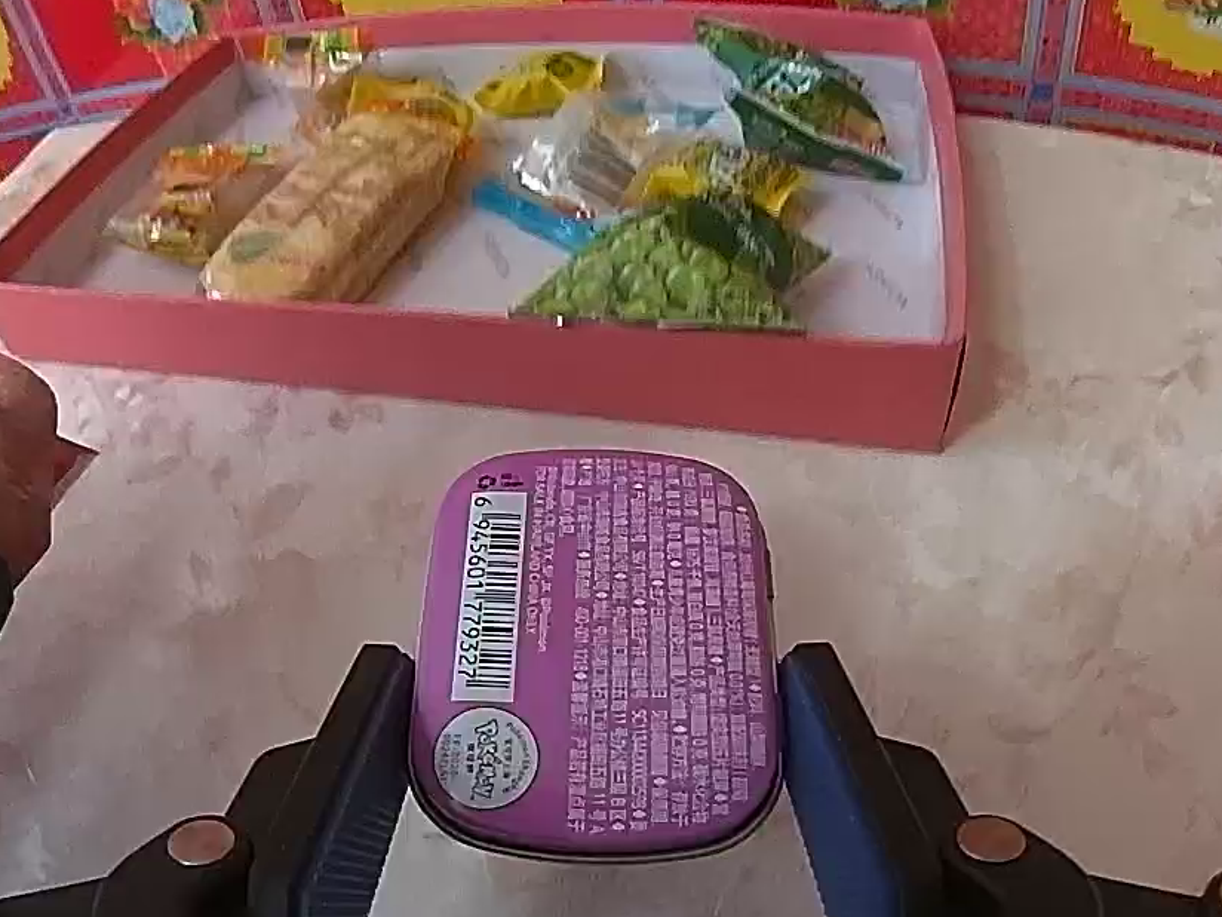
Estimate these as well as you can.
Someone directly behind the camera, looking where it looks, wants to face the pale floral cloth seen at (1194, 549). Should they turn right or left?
right
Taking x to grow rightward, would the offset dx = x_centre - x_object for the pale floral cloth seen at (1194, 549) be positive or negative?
negative
